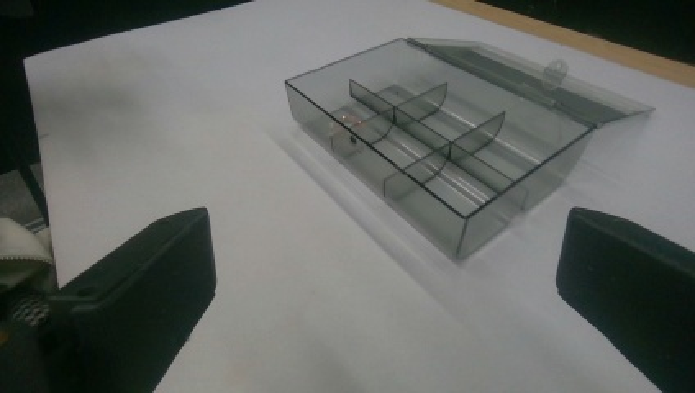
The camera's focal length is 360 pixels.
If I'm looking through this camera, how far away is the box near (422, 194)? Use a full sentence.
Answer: The box near (422, 194) lies at roughly 19.4 cm from the camera.
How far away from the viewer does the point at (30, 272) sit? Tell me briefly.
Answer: The point at (30, 272) sits 23.8 cm from the camera.
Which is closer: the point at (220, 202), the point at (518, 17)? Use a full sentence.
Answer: Between the point at (220, 202) and the point at (518, 17), the lens is nearest to the point at (220, 202).
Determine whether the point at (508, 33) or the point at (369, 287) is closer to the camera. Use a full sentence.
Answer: Of the point at (508, 33) and the point at (369, 287), the lower depth value goes to the point at (369, 287).
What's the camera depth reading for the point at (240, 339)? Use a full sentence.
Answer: The estimated depth of the point at (240, 339) from the camera is 18.2 cm.
